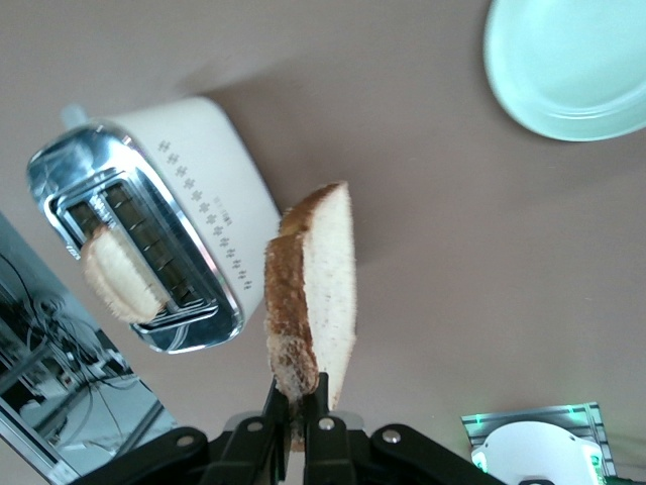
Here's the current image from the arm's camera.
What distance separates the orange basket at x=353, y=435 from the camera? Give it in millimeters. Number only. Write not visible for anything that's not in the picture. not visible
What depth would a depth sensor at the camera report for the toaster at x=202, y=221? Give it in millimeters. Number only. Write not visible for anything that's not in the picture. 371
